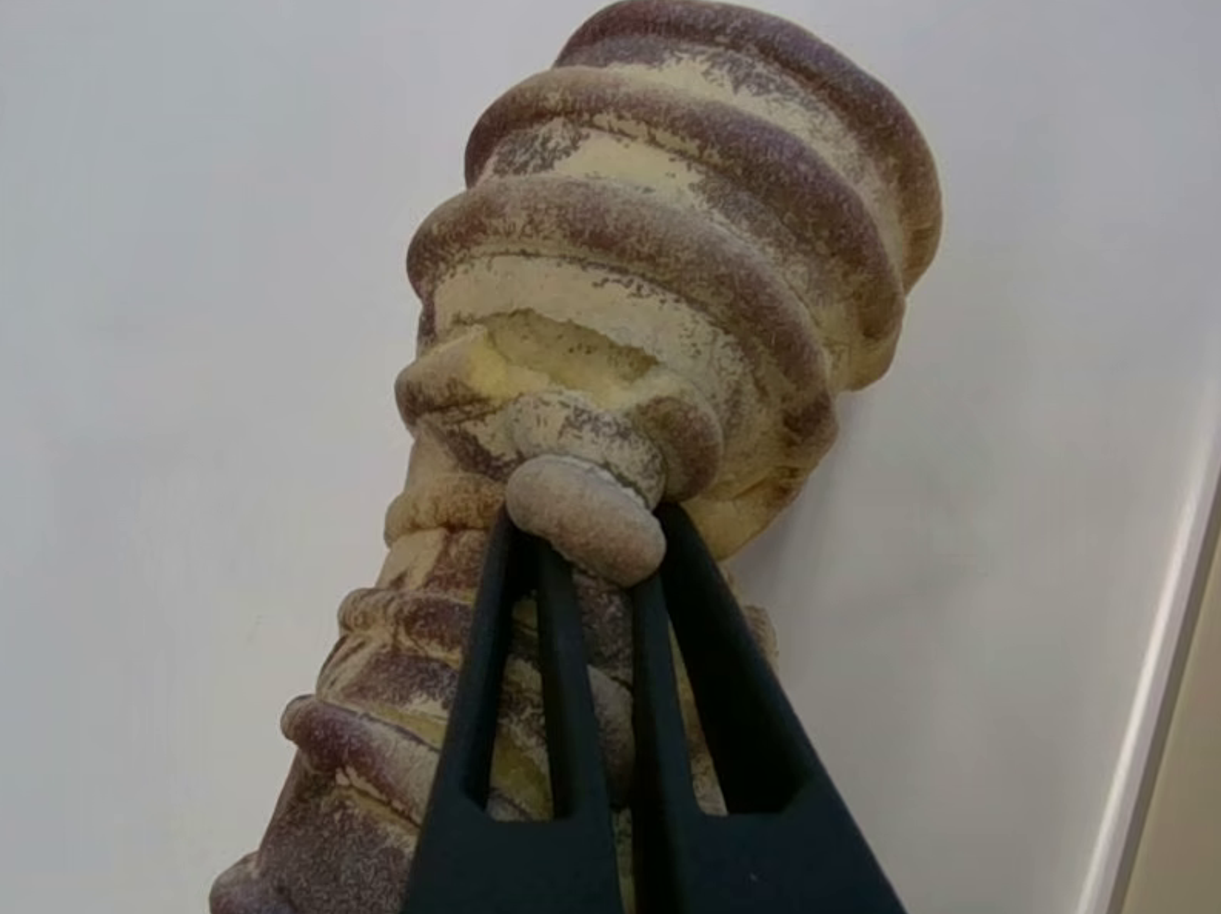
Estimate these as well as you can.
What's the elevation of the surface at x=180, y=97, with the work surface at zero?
Measured up from the work surface, the surface at x=180, y=97 is at 0.0cm.
